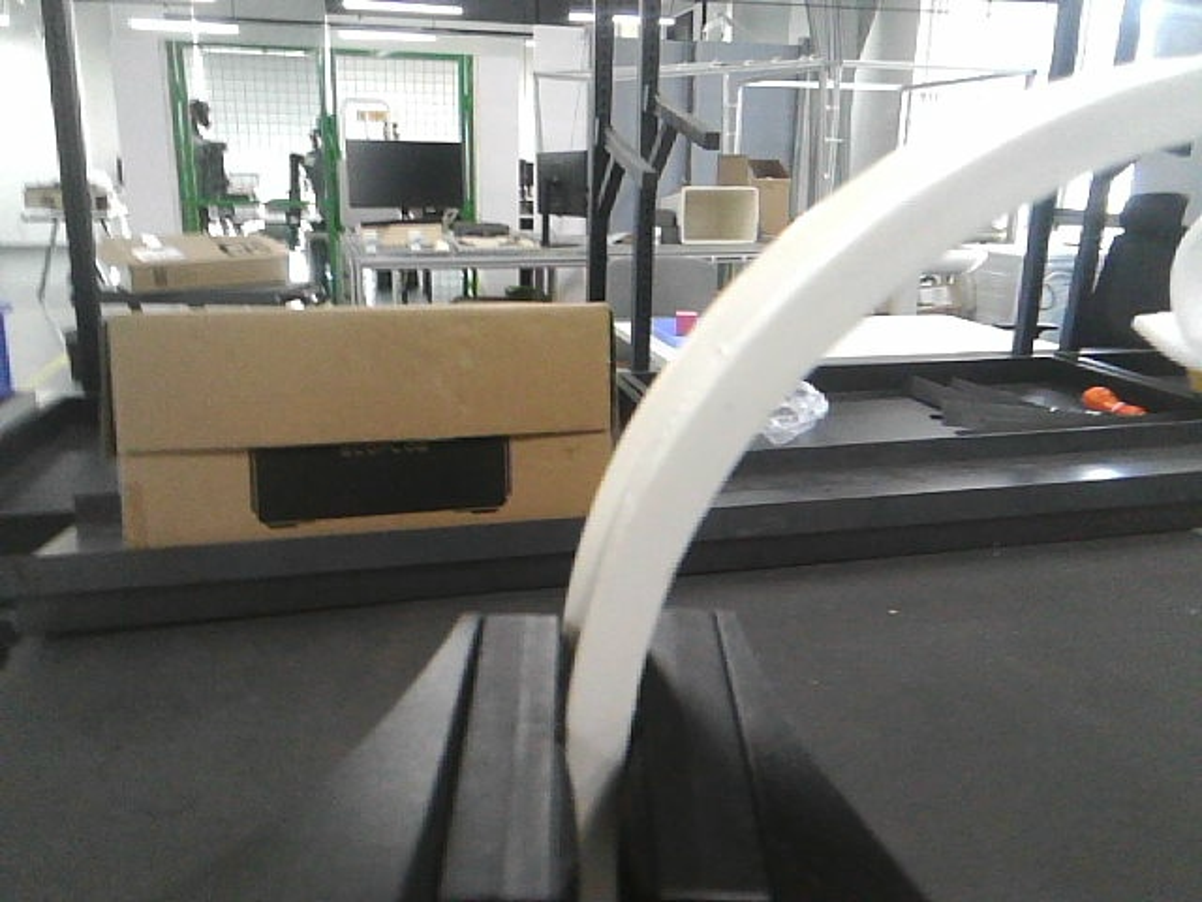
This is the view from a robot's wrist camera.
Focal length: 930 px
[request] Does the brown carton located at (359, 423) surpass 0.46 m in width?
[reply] No
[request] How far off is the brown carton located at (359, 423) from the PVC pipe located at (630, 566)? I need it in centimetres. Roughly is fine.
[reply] 84 cm
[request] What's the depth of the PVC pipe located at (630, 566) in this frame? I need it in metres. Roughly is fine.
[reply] 0.09 m
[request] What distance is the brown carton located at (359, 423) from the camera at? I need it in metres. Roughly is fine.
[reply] 0.90 m
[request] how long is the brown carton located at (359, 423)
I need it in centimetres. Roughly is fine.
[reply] 46 cm
